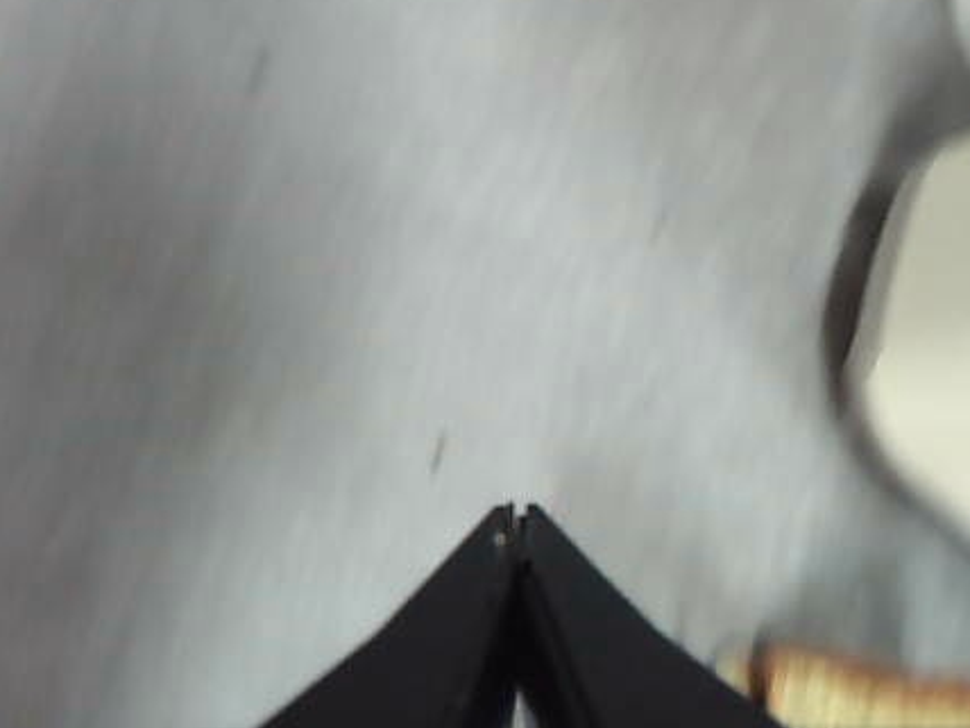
Which way, and how far, should the hand shift sideways to be centered on the bread at pixel x=819, y=692 (centimetres)?

right 9.4

Tell me whether the jaws would still fall short of the bread at pixel x=819, y=692 once pushed 10cm along their axis. (Y/N)

Y

